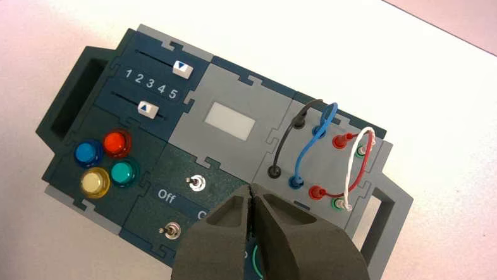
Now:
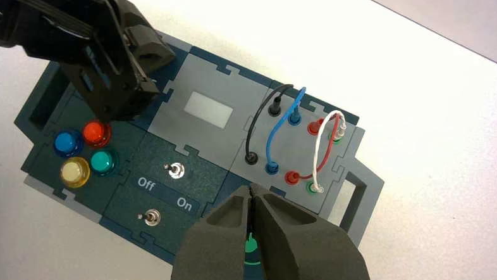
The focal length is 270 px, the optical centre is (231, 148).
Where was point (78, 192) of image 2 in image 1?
[97, 203]
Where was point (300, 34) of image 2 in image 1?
[321, 42]
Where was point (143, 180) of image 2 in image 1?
[163, 192]
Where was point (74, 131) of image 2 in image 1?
[94, 141]
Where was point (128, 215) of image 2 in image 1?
[148, 228]
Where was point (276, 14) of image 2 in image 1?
[296, 21]
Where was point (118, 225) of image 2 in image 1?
[138, 238]
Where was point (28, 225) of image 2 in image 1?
[46, 232]
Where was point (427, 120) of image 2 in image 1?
[454, 131]
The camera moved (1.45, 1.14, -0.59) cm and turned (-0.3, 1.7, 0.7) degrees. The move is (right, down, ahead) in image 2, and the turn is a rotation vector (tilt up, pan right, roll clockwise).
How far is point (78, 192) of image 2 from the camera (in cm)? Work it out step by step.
In image 1: (97, 203)
Lens distortion: small
With the camera's turn undone = (97, 203) rotated by (0.3, -1.7, -0.7) degrees = (88, 204)
Disparity in y = 204 − 192 = 12 px
Pixels from centre = 204 − 148 = 56 px
Depth = (focal length × move down − pixels from centre × move ahead) ÷ disparity = (270 × 1.14 − 56 × (-0.59)) ÷ 12 = (307.8 − (-33.04)) ÷ 12 = 340.84 ÷ 12 = 28.4 cm
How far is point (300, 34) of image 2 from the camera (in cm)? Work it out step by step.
In image 1: (321, 42)
Lens distortion: small
With the camera's turn undone = (321, 42) rotated by (0.3, -1.7, -0.7) degrees = (311, 40)
Disparity in x = 311 − 300 = 11 px
Pixels from centre = 311 − 231 = 80 px
Depth = (focal length × move right − pixels from centre × move ahead) ÷ disparity = (270 × 1.45 − 80 × (-0.59)) ÷ 11 = (391.5 − (-47.2)) ÷ 11 = 438.7 ÷ 11 = 39.9 cm
